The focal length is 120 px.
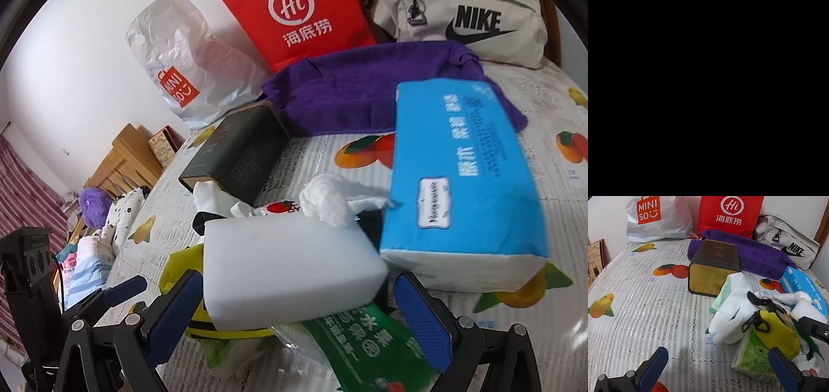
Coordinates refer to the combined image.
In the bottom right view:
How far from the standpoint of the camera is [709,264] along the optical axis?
172 millimetres

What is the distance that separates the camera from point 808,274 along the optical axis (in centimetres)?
43.1

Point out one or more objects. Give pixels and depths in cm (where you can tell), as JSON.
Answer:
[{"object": "sponge", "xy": [812, 313], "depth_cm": 10.4}, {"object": "yellow pouch", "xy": [777, 332], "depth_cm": 10.2}, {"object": "red paper bag", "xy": [730, 209]}, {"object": "purple towel", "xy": [752, 256]}, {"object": "white Miniso bag", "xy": [656, 213]}, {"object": "white glove", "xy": [732, 307], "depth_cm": 15.4}]

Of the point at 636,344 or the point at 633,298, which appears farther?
the point at 633,298

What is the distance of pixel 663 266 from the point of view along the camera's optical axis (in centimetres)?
26.4

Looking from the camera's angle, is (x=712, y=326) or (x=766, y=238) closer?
(x=712, y=326)

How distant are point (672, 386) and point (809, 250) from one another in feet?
2.231

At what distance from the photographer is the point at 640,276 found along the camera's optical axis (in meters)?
0.232

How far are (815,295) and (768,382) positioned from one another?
0.690 feet

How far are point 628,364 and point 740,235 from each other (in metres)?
0.519

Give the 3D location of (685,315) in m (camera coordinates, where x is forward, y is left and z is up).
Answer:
(0.177, 0.035, -0.031)

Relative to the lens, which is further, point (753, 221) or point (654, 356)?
point (753, 221)

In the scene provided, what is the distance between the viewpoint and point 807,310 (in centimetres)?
10.9

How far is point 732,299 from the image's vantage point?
15.7 centimetres

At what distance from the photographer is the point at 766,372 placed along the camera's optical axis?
10.1 cm

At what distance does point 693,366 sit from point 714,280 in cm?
12.9

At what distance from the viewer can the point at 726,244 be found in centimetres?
24.2

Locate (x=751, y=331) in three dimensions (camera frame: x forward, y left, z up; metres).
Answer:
(0.127, -0.050, -0.042)
